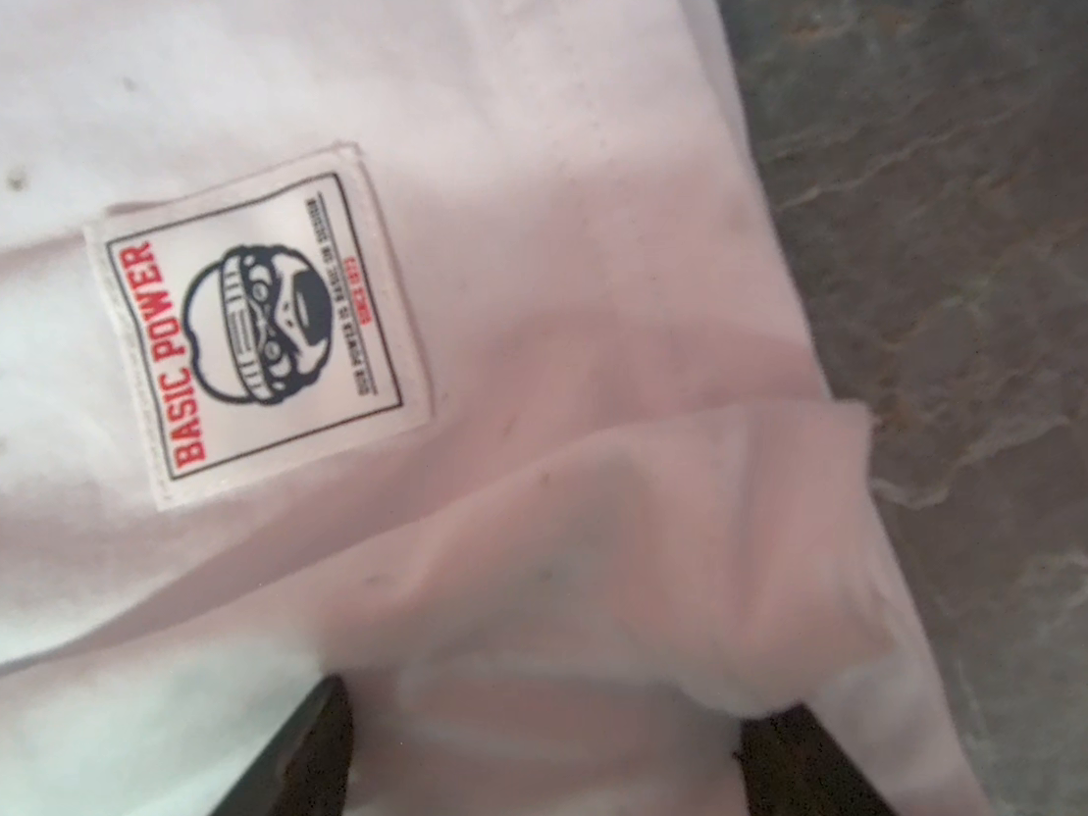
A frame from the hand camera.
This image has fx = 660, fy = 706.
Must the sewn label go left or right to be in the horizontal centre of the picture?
right

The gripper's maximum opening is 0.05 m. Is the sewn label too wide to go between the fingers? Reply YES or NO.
NO

